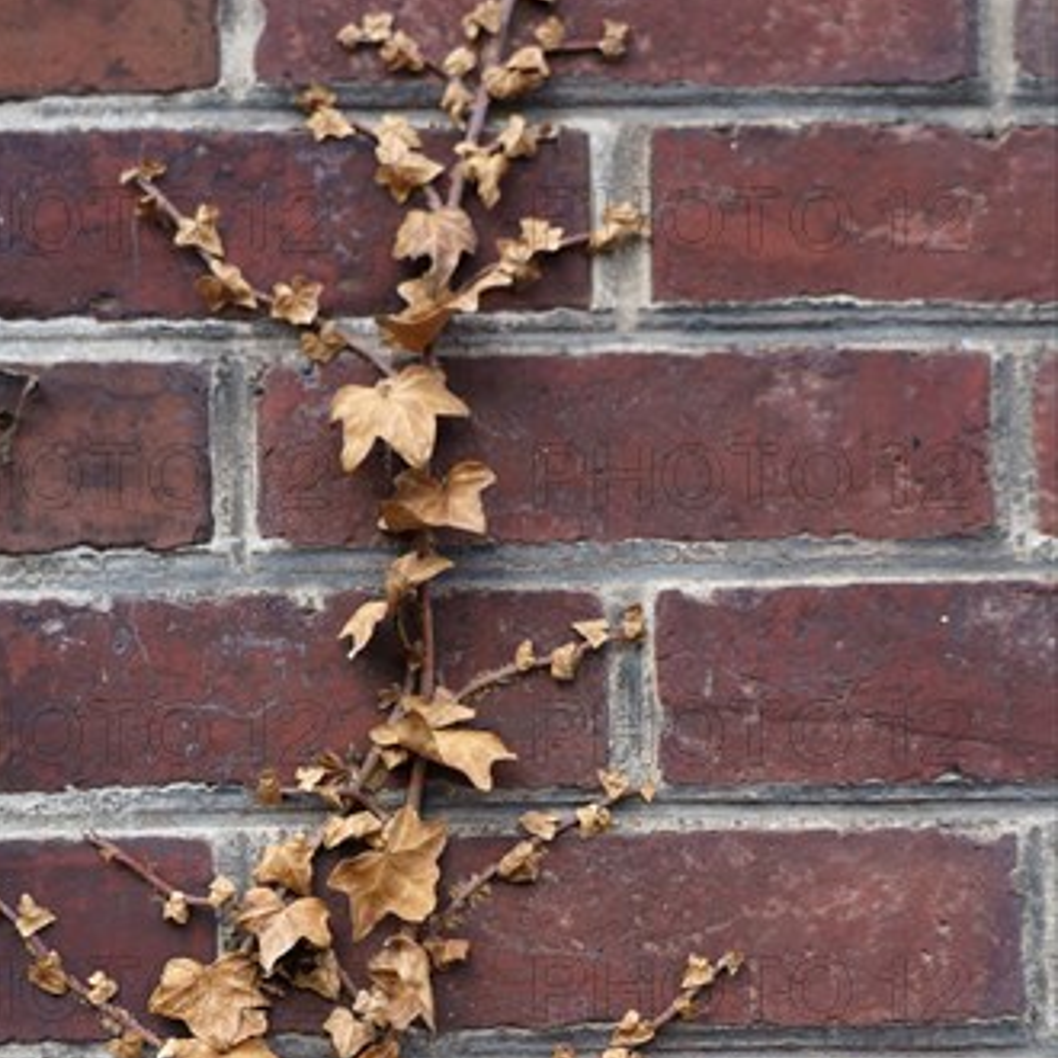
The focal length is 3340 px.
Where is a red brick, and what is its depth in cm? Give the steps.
Pixel: (671, 450)
Edges: (267, 456), (985, 437)
Size in the image = √((985 − 267)² + (456 − 437)²) = 718 px
True size ≈ 20.4 cm
Distance from the camera = focal length × true size / size in the image = 3340 × 20.4 / 718 = 94.9 cm
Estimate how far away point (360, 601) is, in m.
0.94
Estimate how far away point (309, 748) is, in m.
0.95
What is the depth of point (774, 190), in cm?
94.7
